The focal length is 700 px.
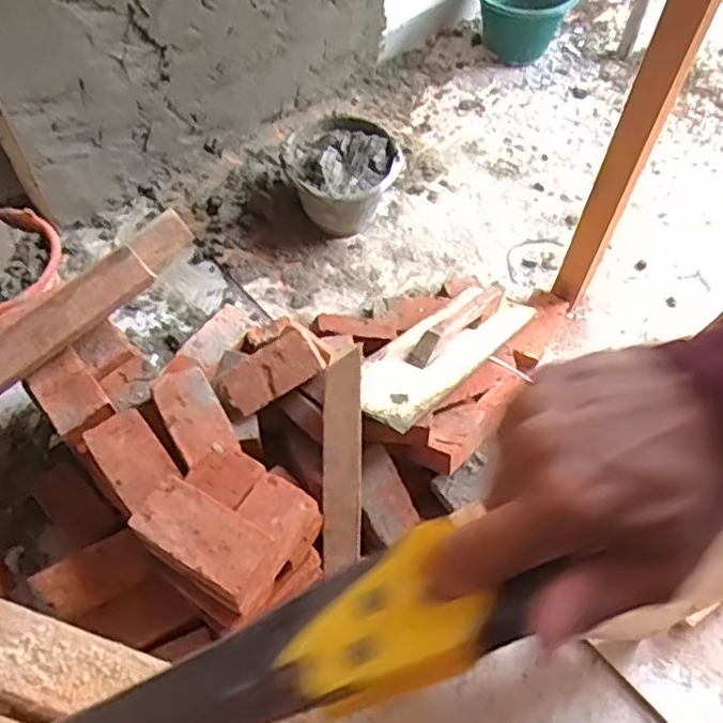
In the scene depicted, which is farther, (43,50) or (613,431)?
(43,50)

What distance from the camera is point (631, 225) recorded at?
5.100 ft

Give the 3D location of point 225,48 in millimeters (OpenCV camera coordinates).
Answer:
(-275, -630, 1405)

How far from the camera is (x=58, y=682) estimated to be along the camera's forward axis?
0.322 metres

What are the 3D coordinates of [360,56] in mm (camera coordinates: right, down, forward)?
(-1, -726, 1658)

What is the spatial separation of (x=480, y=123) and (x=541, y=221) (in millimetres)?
301

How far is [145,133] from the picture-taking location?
1436mm

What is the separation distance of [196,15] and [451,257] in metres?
0.685

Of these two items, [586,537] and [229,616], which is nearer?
[586,537]

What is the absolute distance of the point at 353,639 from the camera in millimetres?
261

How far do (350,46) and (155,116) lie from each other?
49.6 centimetres

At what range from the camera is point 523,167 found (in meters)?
1.615

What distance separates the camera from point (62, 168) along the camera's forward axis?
4.487 ft

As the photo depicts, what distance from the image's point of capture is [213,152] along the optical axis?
1.564 meters

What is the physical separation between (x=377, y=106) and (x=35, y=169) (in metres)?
0.779

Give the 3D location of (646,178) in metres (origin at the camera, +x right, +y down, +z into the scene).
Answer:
(0.664, -0.428, 1.626)

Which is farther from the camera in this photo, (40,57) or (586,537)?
(40,57)

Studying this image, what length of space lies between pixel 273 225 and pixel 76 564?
80.5 centimetres

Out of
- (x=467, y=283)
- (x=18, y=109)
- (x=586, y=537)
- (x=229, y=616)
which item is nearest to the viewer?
(x=586, y=537)

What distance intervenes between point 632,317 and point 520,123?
0.556m

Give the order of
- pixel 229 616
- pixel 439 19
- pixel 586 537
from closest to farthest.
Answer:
pixel 586 537 < pixel 229 616 < pixel 439 19

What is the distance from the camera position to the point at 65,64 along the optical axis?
122.8 centimetres

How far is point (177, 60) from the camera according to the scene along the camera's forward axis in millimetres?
1351
